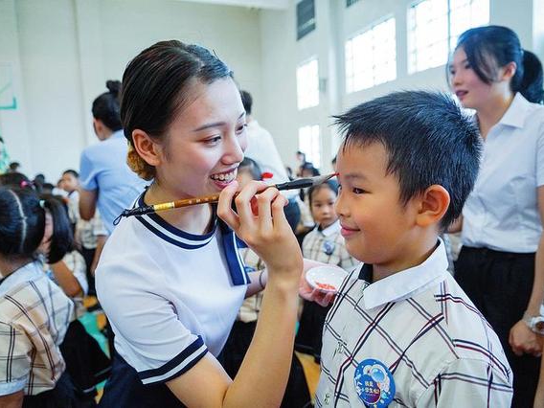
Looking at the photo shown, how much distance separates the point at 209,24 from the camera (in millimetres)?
10504

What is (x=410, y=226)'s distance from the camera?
31.3 inches

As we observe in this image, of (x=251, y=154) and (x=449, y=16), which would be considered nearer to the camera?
(x=251, y=154)

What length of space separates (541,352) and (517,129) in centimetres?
72

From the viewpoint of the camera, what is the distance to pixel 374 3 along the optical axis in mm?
7016

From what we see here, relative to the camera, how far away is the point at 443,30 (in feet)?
19.2

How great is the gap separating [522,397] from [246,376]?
117 centimetres

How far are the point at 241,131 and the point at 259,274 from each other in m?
0.43

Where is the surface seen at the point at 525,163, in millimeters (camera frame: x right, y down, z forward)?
(814, -131, 1319)

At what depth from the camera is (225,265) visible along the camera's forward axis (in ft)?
3.21

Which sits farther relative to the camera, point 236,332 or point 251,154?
point 251,154

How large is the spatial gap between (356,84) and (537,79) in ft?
21.9

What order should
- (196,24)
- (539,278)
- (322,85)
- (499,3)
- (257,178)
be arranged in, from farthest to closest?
(196,24)
(322,85)
(499,3)
(257,178)
(539,278)

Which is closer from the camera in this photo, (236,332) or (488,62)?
(488,62)

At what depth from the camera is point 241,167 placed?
2086 mm

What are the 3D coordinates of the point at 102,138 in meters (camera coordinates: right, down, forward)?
(-0.87, -0.34, 2.12)

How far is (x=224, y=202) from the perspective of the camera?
2.47 feet

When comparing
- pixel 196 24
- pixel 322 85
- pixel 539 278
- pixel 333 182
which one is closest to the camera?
pixel 539 278

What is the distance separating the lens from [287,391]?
5.51ft

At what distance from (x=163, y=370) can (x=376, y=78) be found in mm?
7328

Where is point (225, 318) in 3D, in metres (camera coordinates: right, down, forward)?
(-0.10, 0.26, 0.92)

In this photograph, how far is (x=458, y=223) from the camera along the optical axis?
1.61 meters

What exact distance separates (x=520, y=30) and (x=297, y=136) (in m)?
5.77
